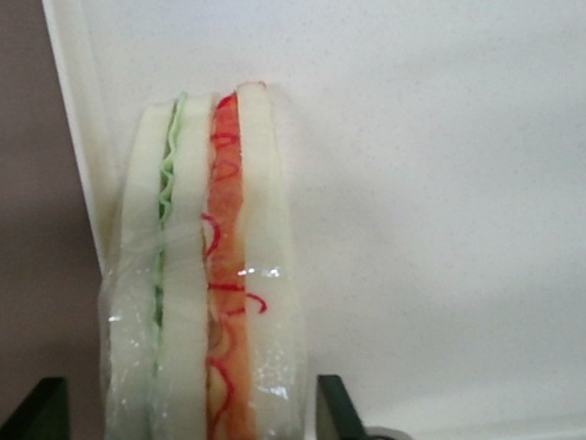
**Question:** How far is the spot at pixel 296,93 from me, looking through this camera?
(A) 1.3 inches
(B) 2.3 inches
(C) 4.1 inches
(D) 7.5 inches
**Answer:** D

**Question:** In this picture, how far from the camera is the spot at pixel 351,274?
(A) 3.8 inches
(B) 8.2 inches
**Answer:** B

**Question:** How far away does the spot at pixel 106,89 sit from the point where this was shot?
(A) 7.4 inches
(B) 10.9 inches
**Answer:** A

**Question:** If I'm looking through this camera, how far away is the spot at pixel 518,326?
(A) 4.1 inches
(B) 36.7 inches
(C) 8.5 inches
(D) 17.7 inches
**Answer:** C

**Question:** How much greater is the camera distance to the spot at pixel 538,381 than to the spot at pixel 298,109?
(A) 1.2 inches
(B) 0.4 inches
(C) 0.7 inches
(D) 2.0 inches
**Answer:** A

